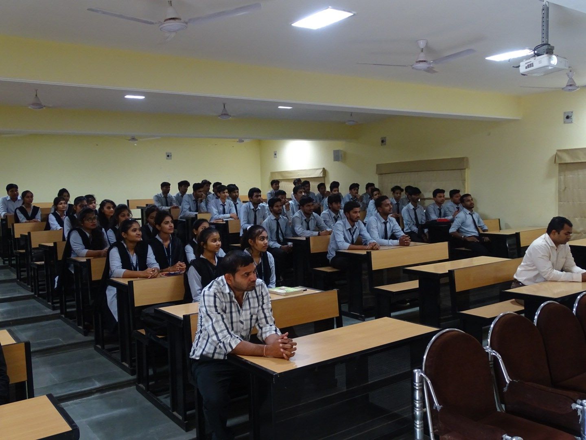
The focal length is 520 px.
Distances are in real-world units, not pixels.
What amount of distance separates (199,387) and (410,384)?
3.94 feet

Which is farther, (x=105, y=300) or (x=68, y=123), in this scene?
(x=68, y=123)

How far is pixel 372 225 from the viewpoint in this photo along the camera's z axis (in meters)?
6.50

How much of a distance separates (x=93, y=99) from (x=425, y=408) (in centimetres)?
708

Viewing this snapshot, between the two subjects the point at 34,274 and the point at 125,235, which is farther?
the point at 34,274

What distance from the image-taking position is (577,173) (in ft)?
26.1

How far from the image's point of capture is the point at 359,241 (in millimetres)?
6184

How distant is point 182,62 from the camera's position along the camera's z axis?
5543 mm

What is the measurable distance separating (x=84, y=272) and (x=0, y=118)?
4.74m

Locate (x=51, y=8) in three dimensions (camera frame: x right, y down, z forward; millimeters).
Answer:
(-1817, -1591, 3910)

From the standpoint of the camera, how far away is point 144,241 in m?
4.66

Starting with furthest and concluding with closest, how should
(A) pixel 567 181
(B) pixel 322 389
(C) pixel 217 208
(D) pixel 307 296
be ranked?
(C) pixel 217 208
(A) pixel 567 181
(D) pixel 307 296
(B) pixel 322 389

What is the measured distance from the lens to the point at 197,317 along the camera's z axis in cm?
301

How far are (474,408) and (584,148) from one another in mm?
6885

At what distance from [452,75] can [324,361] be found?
5.55 m

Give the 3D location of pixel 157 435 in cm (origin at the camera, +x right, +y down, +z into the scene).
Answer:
(-81, 128, 310)

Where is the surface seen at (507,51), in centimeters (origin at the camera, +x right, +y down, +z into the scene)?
(231, -181, 560)

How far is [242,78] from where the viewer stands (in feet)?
19.5

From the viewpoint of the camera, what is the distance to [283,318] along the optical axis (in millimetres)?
3344

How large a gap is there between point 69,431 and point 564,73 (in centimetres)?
714

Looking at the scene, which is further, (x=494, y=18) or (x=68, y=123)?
(x=68, y=123)

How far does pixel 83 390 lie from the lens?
373cm

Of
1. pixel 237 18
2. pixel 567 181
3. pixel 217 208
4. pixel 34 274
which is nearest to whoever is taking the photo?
pixel 237 18
